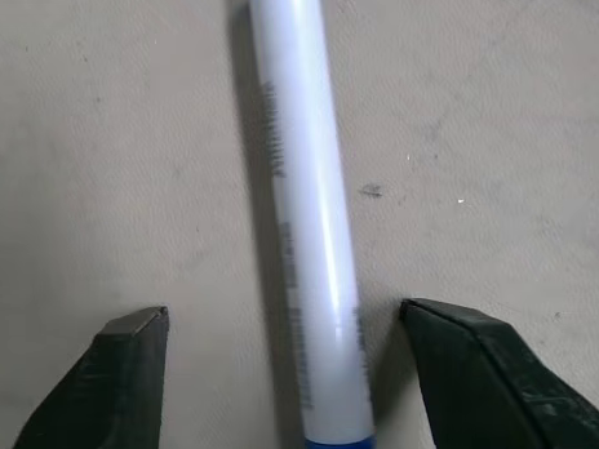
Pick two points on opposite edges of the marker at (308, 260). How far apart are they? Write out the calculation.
Real span ~ 1.3 cm
Edges: (285, 263), (351, 255)
Span in pixels = sqrt((351 - 285)**2 + (263 - 255)**2) = 66 px
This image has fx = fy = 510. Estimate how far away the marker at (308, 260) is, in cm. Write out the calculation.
Depth = focal length * real span / span in pixels = 510 * 1.3 / 66 = 10.0 cm
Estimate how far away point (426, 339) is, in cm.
9.3
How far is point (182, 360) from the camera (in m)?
0.108
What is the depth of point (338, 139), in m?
0.106
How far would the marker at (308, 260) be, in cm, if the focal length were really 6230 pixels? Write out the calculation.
Depth = focal length * real span / span in pixels = 6230 * 1.3 / 66 = 122.7 cm
